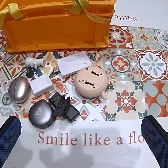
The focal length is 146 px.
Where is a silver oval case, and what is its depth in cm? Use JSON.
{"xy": [18, 90], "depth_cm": 29.6}
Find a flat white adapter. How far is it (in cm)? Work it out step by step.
Location: (75, 64)
Edge pixels: (59, 69), (89, 58)
Size in pixels = sqrt((89 - 59)**2 + (69 - 58)**2) = 32 px
True size ~ 7.5 cm
Depth = focal length * true size / size in pixels = 146 * 7.5 / 32 = 34.2 cm
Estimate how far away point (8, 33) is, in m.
0.323
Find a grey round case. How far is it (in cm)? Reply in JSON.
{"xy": [41, 113], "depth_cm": 27.1}
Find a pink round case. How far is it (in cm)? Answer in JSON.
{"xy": [90, 83], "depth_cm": 29.2}
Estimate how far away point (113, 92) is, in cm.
31.9
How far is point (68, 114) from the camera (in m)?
0.276
